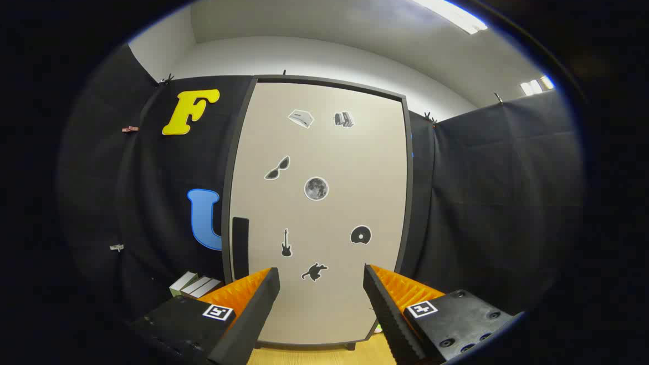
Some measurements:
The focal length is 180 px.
viewer distance to the tall beige cabinet door at (345, 206) (centimeters): 35.2
the point at (405, 84) / the tall beige cabinet door at (345, 206) distance (centimeters): 190.5
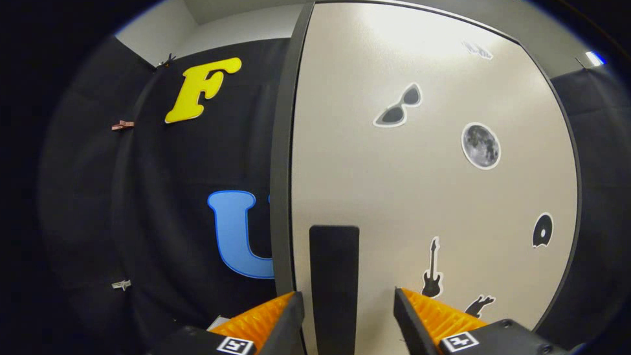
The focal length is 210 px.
viewer distance to the point at (177, 258) (centimeters): 68.9
the point at (344, 207) / the pale cabinet door at (433, 181) distance (centimeters): 7.9
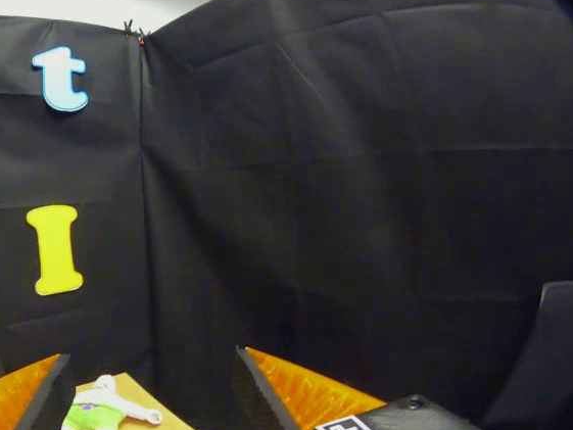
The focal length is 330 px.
viewer distance to the small soft toy at (103, 412) (centimeters): 53.6
the point at (332, 258) / the small soft toy at (103, 412) distance (centimeters): 65.3
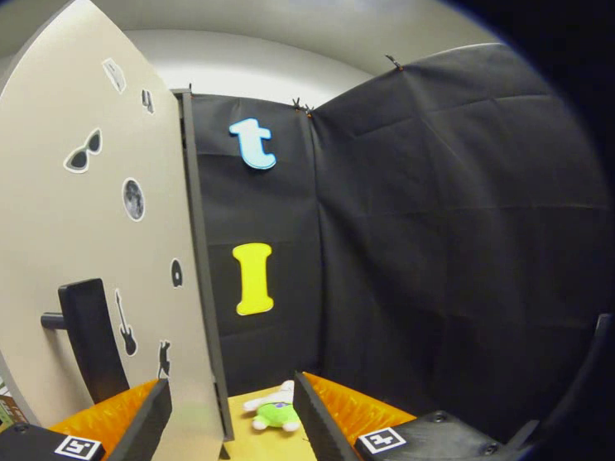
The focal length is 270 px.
viewer distance to the point at (296, 293) (centimeters): 122.5
the point at (317, 239) / the point at (228, 175) distance (centimeters): 53.9
